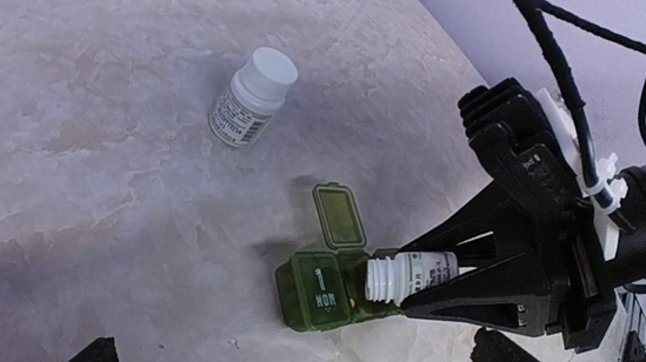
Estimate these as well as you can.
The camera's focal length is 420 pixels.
With y pointing up, when moving the mouse from the small white bottle at pixel (x=258, y=88) to the lid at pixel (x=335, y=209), is the vertical offset negative or positive?
A. negative
B. positive
A. negative
Reading the picture downward from its upper edge, which comes last, the small white bottle at pixel (x=258, y=88) or the lid?
A. the lid
B. the small white bottle
A. the lid
